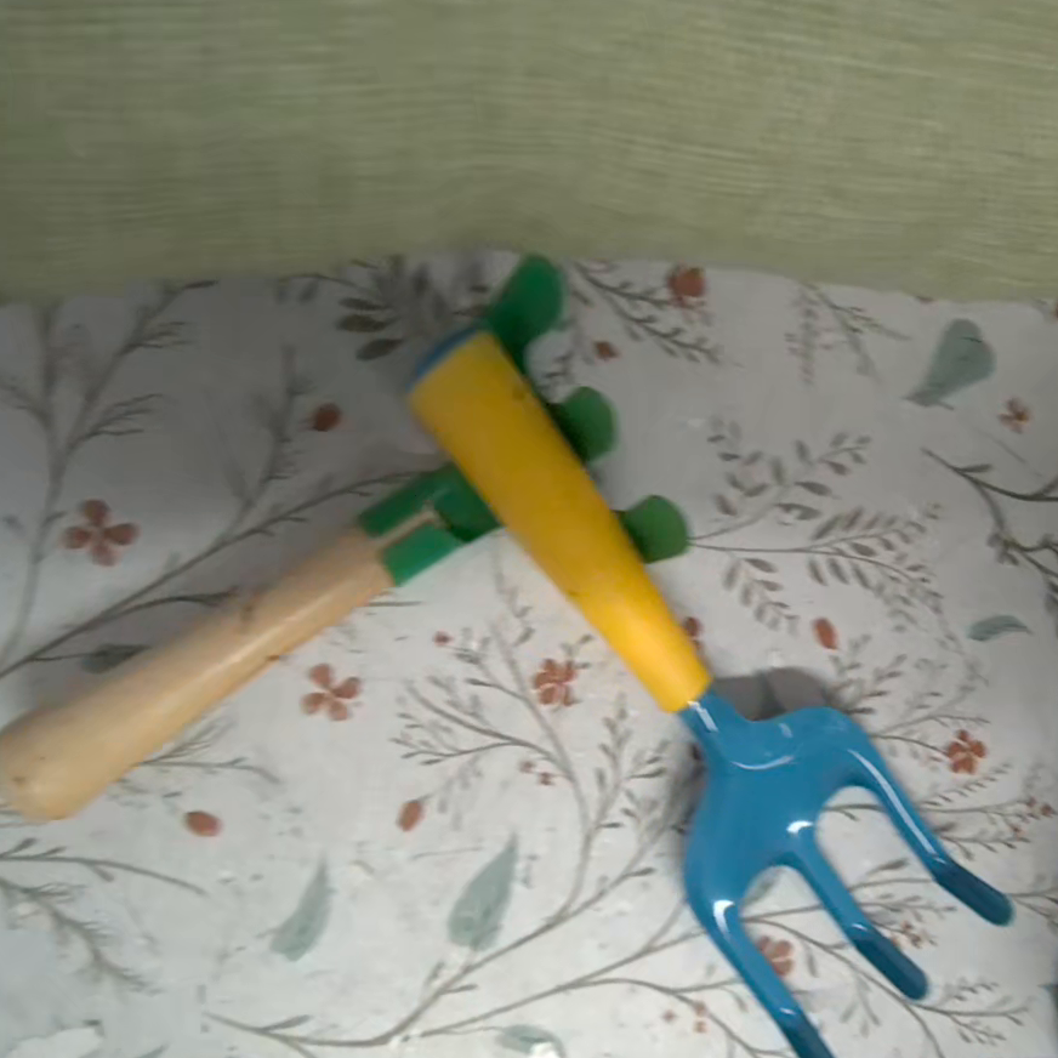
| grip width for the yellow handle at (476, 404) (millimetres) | 22 |
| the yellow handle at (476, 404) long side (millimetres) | 102 |
